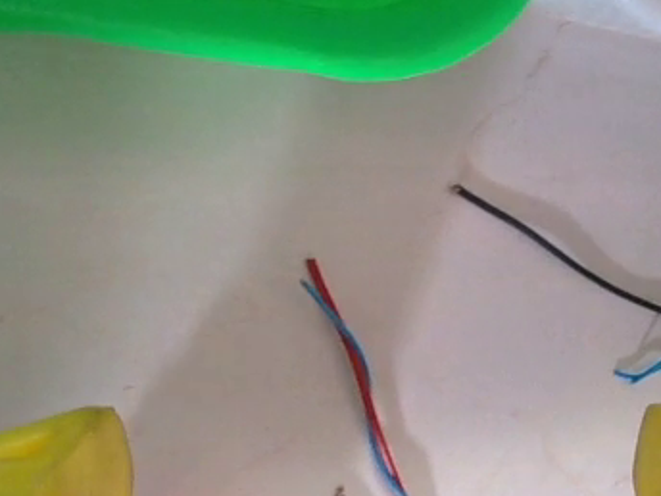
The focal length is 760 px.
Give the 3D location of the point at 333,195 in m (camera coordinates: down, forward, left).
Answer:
(-0.019, 0.268, -0.001)

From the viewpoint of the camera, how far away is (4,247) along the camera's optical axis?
0.226m

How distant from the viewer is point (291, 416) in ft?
0.865

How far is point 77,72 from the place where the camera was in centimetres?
23.2

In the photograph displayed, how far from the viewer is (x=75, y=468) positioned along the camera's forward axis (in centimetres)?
8.5

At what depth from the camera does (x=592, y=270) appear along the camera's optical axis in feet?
1.042

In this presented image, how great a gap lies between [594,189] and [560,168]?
2.1cm

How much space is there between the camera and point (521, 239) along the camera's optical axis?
11.90 inches

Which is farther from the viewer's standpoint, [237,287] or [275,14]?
[237,287]

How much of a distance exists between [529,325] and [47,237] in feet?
0.601

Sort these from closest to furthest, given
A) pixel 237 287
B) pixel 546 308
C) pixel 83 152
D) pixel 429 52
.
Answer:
pixel 429 52 < pixel 83 152 < pixel 237 287 < pixel 546 308

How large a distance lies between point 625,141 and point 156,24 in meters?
0.245

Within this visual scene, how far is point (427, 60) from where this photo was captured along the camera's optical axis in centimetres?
17.1

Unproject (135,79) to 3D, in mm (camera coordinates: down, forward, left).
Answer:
(-54, 239, 62)

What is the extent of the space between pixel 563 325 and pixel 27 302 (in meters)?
0.203

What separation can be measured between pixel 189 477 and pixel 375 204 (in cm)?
11.0

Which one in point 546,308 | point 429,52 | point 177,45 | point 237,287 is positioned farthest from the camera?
point 546,308

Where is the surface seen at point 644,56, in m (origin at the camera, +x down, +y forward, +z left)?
(-0.087, 0.329, -0.143)

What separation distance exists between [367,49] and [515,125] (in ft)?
0.498

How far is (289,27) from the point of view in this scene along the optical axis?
0.512 feet

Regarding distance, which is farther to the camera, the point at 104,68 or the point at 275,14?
the point at 104,68

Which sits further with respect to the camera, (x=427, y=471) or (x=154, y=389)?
(x=427, y=471)

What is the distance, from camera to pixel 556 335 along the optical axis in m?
0.310
